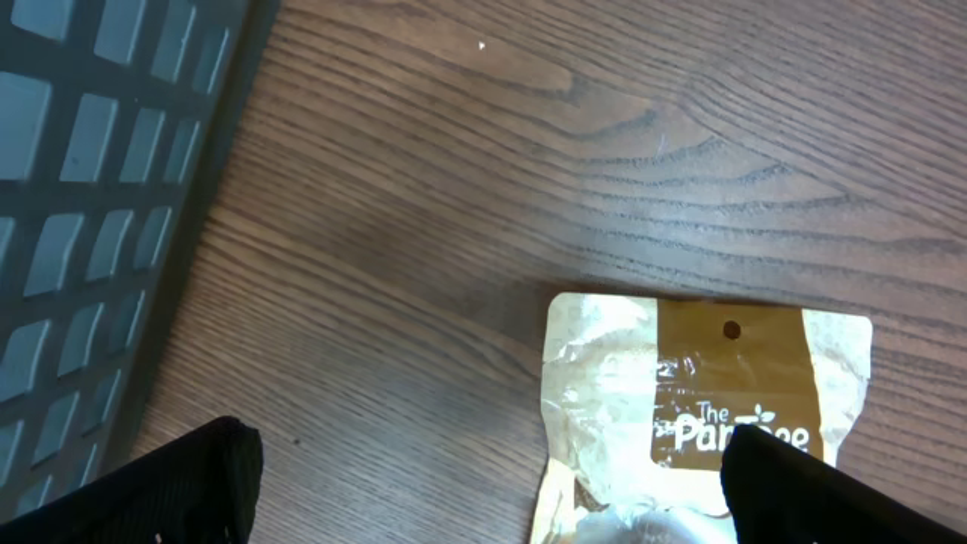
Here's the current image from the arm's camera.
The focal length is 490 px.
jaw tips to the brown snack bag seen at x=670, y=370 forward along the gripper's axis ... 8.4 centimetres
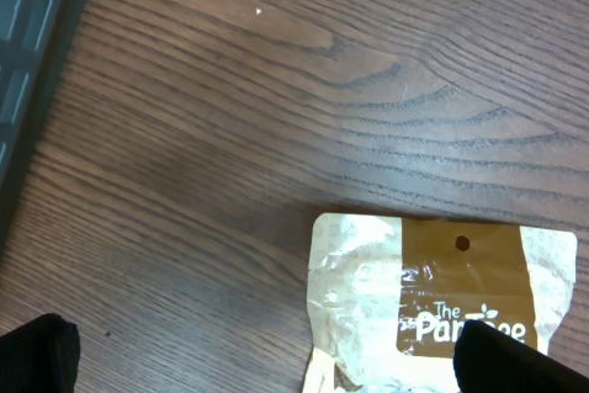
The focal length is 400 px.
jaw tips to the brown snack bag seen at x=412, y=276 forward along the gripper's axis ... 8.4 centimetres
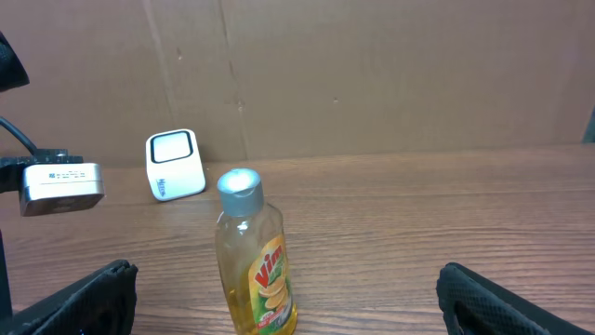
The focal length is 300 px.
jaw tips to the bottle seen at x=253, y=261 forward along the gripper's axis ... 10.0 centimetres
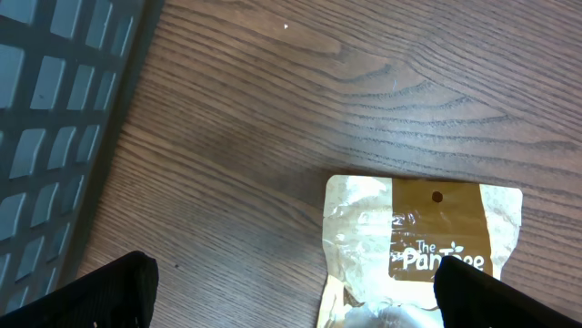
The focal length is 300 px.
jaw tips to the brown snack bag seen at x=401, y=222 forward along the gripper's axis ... 8.4 centimetres
